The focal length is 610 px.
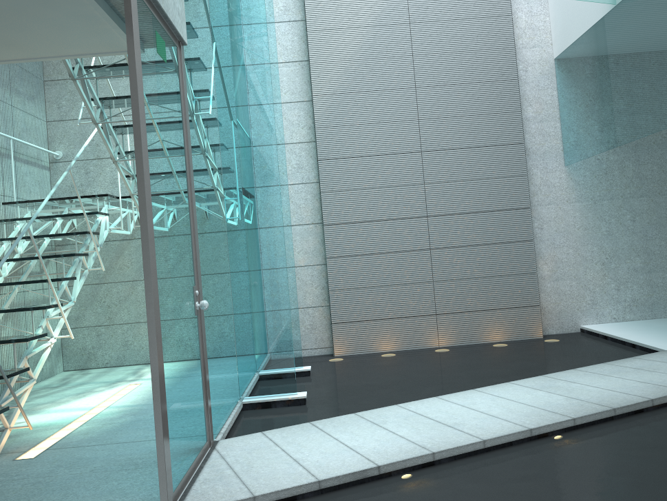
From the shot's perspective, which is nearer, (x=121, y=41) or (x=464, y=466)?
(x=464, y=466)

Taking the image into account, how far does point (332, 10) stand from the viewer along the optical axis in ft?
19.0

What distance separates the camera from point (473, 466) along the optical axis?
266cm

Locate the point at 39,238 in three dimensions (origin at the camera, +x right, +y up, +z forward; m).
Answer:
(-2.13, 0.09, 4.43)

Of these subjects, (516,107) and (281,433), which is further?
(516,107)

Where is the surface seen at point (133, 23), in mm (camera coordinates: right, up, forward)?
(-751, 854, 2275)

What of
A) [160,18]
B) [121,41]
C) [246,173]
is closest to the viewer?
[160,18]

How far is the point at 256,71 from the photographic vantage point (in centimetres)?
407

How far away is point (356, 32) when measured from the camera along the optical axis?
19.0 feet

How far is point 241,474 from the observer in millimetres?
2639

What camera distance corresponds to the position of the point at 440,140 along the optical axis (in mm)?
5790

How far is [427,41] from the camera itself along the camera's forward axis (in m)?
5.80

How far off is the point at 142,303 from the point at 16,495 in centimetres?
337

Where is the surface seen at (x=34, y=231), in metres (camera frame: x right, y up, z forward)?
(-2.70, 0.17, 5.53)

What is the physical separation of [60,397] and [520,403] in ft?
11.0

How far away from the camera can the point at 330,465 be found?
265 centimetres

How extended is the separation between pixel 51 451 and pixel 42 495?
683mm

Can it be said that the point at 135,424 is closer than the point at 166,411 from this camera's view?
No

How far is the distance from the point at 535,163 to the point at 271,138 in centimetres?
308

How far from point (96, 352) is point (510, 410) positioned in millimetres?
4191

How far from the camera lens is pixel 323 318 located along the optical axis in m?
5.95

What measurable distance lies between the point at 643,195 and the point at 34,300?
5.83 meters

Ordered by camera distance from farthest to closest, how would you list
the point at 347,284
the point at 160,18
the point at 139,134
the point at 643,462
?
1. the point at 347,284
2. the point at 160,18
3. the point at 643,462
4. the point at 139,134
